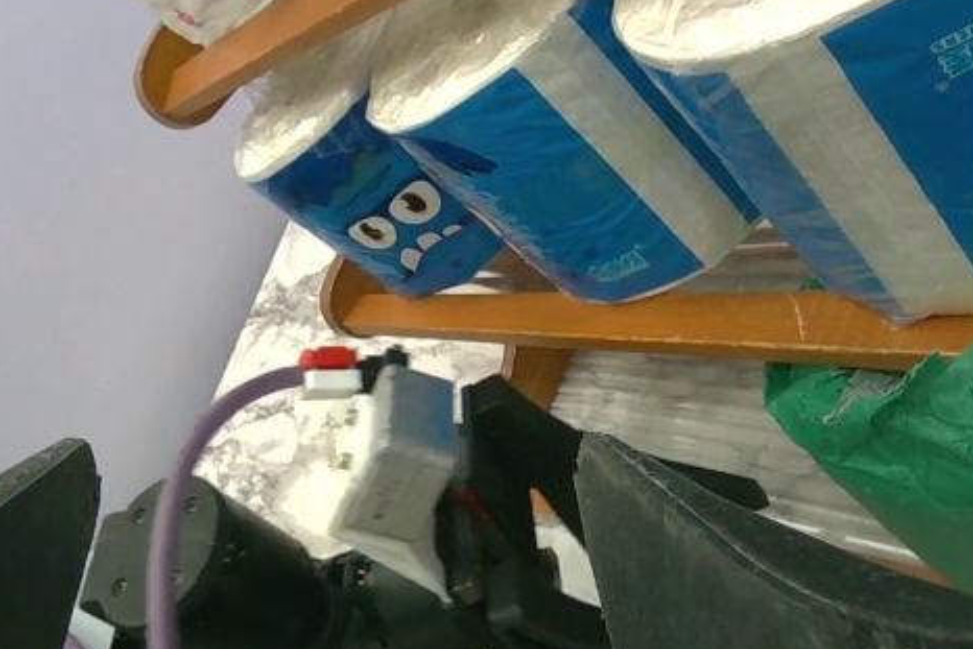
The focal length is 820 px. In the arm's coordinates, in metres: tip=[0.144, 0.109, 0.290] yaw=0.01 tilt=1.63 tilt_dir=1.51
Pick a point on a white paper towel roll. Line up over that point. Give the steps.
White paper towel roll: at (823, 1)
Going straight down, the gripper lands at: (437, 512)
Error right in the image ≈ 0.104 m
Error up in the image ≈ 0.048 m
Image right, in the arm's axes = (cos(yaw), sin(yaw)) = (cos(0.01), sin(0.01)) = (1.000, 0.010)
Image up, in the arm's axes = (-sin(yaw), cos(yaw)) = (-0.010, 1.000)
Move = error right * image right + error up * image up = 0.104 * (1.000, 0.010) + 0.048 * (-0.010, 1.000) = (0.104, 0.049) m
Goal = tip + move = (0.144, 0.109) + (0.104, 0.049) = (0.248, 0.158) m
Length of the move = sqrt(0.104^2 + 0.049^2) = 0.115 m
Already lined up (within 0.02 m)? 0.115 >= 0.02, so no
